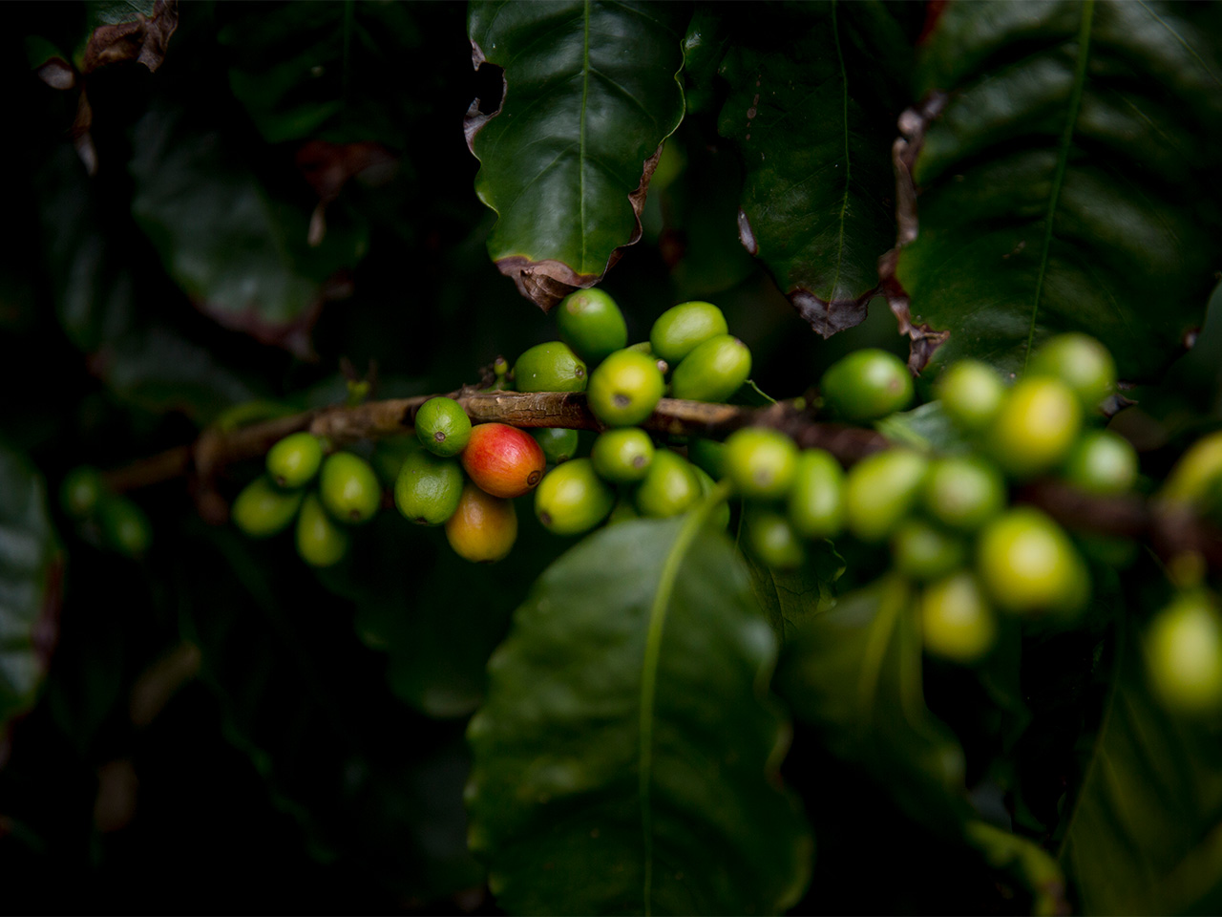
Is the width of the cluster of coffee cherries at (309, 501) above 1 centimeter? Answer yes or no.
yes
Tell me how wide the orange-red coffee cherry at (502, 459) is.
1.2 centimeters
Teleop here, how wide is the ripening coffee cherry at (1030, 565) so I can set the jaws?
1.2 centimeters
